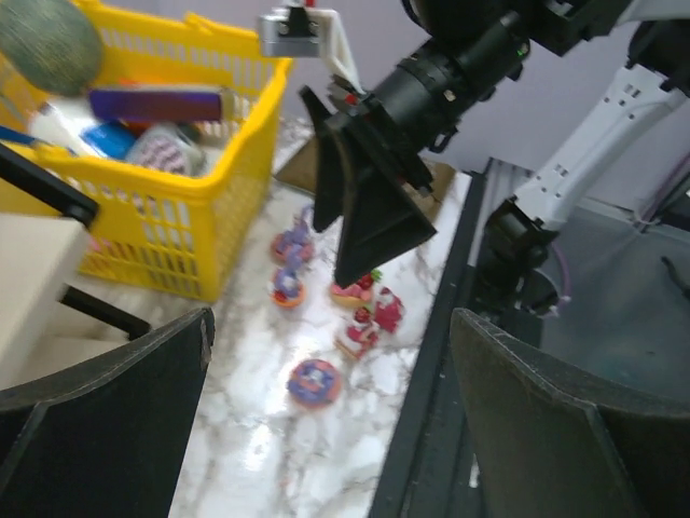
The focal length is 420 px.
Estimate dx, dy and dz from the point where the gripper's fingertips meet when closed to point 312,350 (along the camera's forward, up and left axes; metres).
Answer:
(0.400, -0.093, 0.040)

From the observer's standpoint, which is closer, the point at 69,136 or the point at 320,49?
the point at 320,49

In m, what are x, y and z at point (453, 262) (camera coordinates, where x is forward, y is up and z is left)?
(0.684, 0.002, -0.171)

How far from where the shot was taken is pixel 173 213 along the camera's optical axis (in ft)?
1.36

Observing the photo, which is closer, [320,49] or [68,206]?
[320,49]

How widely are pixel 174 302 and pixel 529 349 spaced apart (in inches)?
21.19

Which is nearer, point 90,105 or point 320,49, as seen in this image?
point 320,49

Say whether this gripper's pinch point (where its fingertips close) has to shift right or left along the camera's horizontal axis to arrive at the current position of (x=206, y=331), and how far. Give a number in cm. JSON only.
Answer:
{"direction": "left", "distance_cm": 4.2}

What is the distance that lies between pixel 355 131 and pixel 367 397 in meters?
0.37

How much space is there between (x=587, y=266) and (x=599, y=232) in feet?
0.35

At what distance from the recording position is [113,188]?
15.46 inches

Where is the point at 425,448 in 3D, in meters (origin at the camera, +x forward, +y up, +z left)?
(0.491, -0.215, -0.091)

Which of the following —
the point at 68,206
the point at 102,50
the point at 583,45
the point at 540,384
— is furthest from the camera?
the point at 583,45

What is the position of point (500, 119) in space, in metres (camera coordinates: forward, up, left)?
(0.790, 0.272, -0.288)

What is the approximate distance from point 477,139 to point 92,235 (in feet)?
2.25

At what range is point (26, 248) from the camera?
310mm

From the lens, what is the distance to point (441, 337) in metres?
0.59

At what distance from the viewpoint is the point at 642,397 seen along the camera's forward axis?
72 millimetres

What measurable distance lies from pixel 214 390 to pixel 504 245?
1.360ft

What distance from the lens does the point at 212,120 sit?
559 mm

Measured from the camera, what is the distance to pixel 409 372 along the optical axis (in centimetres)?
54.9

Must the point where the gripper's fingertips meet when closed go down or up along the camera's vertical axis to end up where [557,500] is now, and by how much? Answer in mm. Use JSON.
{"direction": "down", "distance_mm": 23}

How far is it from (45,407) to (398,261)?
2.014ft

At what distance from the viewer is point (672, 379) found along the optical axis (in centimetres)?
59.7

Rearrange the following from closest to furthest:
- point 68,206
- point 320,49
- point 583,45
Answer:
point 320,49
point 68,206
point 583,45

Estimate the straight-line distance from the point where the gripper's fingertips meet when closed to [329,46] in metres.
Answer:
0.18

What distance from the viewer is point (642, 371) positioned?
0.60m
